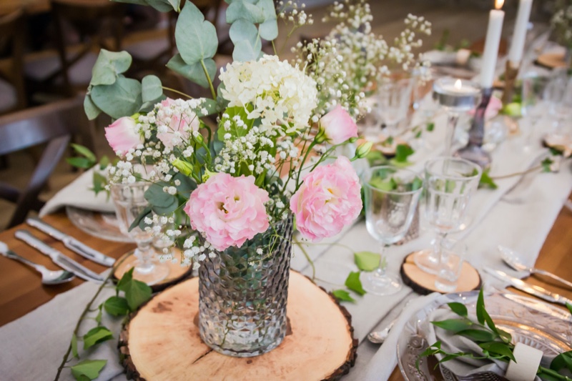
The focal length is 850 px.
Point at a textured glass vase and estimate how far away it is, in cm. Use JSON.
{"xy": [246, 294], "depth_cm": 96.4}
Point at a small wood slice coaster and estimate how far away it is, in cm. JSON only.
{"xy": [164, 283], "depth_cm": 112.3}
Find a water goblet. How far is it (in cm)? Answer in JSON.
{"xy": [388, 217], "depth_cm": 111.9}
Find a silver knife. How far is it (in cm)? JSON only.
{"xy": [58, 257], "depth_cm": 117.6}
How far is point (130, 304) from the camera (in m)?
1.064
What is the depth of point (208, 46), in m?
0.915
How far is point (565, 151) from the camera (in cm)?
157.8
